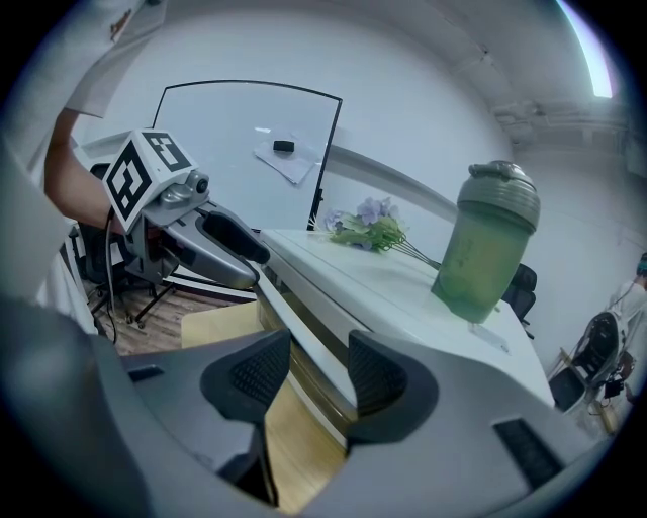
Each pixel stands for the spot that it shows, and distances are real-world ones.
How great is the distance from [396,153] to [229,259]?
1.334m

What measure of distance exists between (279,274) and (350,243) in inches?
5.46

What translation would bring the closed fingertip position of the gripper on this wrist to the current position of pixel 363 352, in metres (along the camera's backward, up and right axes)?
(0.032, -0.001, 0.030)

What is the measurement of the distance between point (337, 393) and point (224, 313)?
0.435 m

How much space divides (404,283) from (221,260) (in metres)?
0.192

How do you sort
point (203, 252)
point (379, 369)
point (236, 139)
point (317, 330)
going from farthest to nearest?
point (236, 139)
point (317, 330)
point (203, 252)
point (379, 369)

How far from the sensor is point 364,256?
0.742 feet

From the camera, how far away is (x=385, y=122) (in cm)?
87.5

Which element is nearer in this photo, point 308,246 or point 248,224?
point 308,246

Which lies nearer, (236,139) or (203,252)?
(203,252)

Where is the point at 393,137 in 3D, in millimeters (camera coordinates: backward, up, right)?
(-925, 905, 545)

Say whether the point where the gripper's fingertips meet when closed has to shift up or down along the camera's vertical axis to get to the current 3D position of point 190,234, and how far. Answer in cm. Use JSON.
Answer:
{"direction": "up", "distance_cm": 7.3}

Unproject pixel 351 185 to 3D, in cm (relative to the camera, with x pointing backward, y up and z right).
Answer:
(-115.5, 56.5, 23.3)

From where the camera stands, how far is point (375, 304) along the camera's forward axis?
116 millimetres

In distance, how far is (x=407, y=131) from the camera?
0.917 metres

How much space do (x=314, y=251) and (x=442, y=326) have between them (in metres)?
0.166

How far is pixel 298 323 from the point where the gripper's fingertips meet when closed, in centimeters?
1.3

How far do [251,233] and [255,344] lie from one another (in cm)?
16.0

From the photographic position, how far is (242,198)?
0.792 m

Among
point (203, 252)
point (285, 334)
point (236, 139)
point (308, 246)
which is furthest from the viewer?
point (236, 139)

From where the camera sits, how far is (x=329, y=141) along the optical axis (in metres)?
0.758

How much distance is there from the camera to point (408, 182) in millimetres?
1189

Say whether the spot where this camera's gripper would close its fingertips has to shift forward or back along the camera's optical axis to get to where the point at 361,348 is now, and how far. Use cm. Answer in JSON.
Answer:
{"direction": "back", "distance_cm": 3.0}

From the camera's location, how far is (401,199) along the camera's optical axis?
128.7 cm

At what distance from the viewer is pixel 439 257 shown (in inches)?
64.71

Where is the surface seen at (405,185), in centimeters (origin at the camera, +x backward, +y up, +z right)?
(-124.0, 65.1, 77.7)

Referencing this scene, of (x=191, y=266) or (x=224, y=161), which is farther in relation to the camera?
(x=224, y=161)
